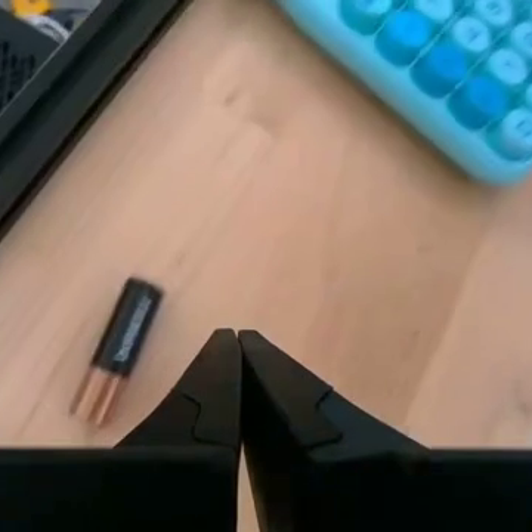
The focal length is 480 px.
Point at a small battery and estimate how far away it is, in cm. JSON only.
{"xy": [138, 305], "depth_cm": 15.0}
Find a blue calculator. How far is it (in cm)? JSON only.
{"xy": [482, 67], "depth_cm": 17.8}
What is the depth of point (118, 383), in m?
0.152
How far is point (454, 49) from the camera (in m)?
0.178
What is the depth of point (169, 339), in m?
0.161
